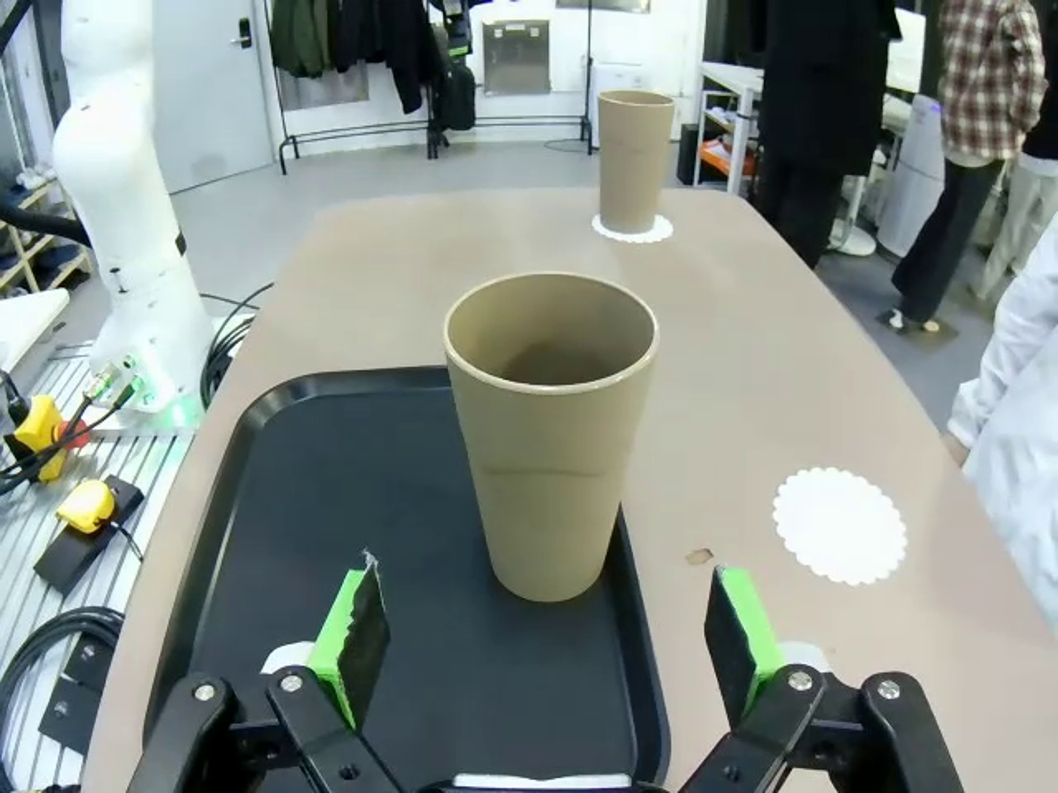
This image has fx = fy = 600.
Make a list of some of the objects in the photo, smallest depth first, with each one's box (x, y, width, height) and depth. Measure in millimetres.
1. brown paper cup: [445, 273, 213, 328], 294 mm
2. white scalloped paper coaster: [774, 468, 134, 118], 355 mm
3. black plastic tray: [147, 368, 521, 422], 389 mm
4. brown paper cup: [598, 91, 76, 142], 571 mm
5. white scalloped paper coaster: [592, 215, 82, 28], 682 mm
6. black jacket: [760, 0, 139, 175], 1506 mm
7. green jacket: [271, 0, 61, 78], 2799 mm
8. black jacket: [329, 0, 114, 114], 2856 mm
9. black backpack: [435, 58, 41, 73], 3255 mm

